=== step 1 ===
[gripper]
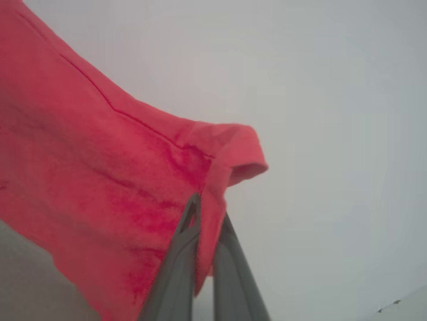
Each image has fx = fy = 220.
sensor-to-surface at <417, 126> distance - 406 mm.
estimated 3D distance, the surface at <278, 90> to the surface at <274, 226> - 242 mm.
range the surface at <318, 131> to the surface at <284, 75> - 122 mm.
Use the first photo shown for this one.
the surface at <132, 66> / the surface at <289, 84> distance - 297 mm.
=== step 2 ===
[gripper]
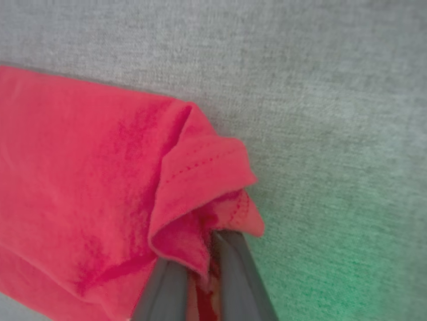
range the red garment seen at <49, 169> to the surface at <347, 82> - 133 mm.
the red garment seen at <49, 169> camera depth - 103 mm.
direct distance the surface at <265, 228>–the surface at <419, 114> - 65 mm.
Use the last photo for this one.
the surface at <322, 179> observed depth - 82 mm.
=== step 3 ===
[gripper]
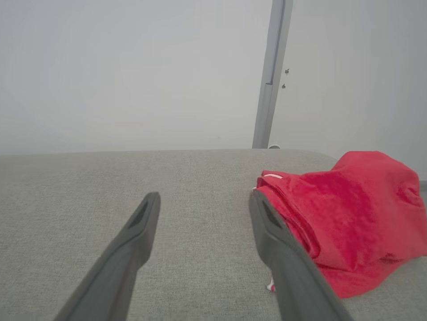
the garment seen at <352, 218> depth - 242 mm.
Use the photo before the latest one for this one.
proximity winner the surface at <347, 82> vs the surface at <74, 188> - The surface at <347, 82>.
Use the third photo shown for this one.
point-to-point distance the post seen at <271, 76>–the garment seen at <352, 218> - 498 mm.
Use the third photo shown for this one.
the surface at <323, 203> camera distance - 256 mm.
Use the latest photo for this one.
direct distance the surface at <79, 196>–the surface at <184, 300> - 205 mm.
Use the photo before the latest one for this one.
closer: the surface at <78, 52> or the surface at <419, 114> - The surface at <419, 114>.
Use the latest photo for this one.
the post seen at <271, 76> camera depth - 637 mm.
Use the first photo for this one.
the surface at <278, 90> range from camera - 408 mm.
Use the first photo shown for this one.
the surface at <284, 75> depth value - 402 mm.
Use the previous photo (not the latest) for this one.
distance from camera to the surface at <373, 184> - 79 mm.
